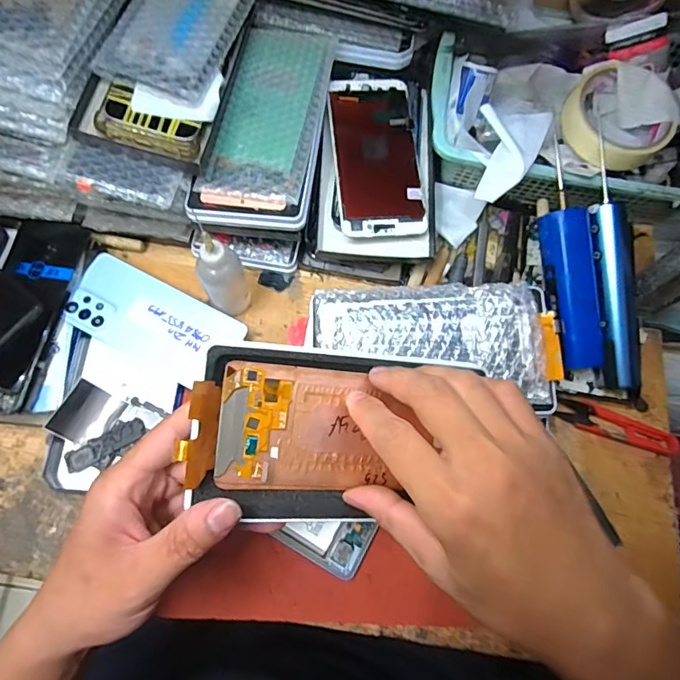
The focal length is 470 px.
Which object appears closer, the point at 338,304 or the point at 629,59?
the point at 338,304

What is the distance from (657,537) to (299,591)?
28.6cm

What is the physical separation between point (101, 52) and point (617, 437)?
0.51m

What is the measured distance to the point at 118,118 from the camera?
1.160 ft

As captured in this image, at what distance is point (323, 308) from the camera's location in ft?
1.18

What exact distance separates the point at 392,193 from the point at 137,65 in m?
0.22

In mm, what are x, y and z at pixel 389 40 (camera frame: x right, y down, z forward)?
(44, -267, 420)

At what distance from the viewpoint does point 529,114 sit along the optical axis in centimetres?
40.4

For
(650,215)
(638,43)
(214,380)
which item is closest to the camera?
(214,380)

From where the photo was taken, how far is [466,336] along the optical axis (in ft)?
1.14

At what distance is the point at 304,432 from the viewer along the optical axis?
0.898 feet

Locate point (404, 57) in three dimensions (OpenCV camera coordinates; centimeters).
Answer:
(5.9, -25.7, 42.8)

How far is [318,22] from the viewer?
416 mm

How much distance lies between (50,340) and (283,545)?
25.9 cm

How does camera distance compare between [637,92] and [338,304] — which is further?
[637,92]

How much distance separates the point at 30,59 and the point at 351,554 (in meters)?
0.42

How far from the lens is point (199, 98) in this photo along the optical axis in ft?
1.16

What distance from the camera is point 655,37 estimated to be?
39.2 centimetres

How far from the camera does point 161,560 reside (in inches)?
9.23

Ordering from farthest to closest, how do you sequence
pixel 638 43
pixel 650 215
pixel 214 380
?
pixel 650 215 → pixel 638 43 → pixel 214 380

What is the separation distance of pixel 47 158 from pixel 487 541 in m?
0.41

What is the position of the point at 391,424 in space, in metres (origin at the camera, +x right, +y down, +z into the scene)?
(0.025, 0.042, 0.232)
